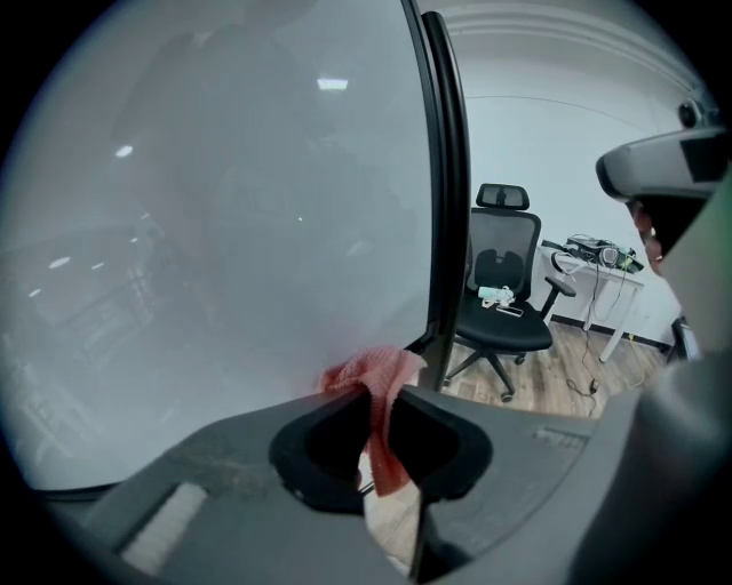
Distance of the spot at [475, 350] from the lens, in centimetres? 102.9 cm
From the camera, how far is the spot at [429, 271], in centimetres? 13.9 cm
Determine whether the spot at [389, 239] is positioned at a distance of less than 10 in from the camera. yes
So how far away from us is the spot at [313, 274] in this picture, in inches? 3.4 in
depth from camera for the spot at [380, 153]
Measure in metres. 0.084 m
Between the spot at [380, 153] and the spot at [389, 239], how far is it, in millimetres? 53 mm
